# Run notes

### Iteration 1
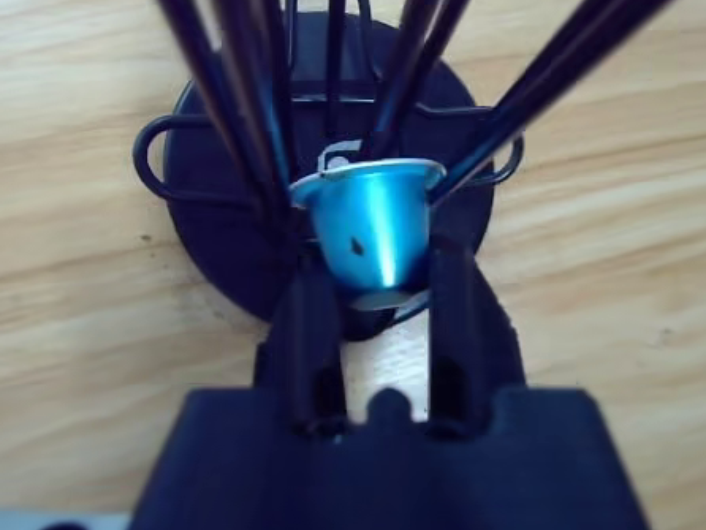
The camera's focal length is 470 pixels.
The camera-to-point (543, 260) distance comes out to 6.7 inches.
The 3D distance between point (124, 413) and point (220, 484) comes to 4.9 inches.
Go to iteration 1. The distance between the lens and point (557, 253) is 6.8 inches.

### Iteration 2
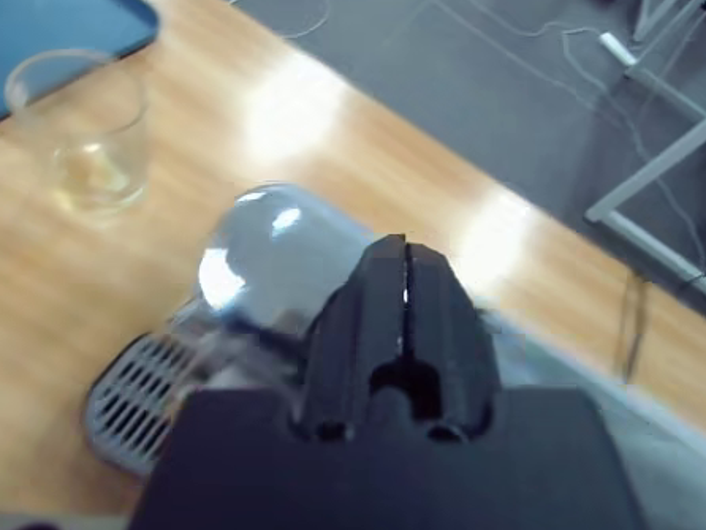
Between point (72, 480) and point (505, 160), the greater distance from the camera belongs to point (505, 160).
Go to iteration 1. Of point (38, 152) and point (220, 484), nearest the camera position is point (220, 484).
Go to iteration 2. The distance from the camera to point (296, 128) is 17.3 inches.
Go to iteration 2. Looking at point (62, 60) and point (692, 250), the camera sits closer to point (62, 60).
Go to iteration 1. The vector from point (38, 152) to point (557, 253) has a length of 7.2 inches.
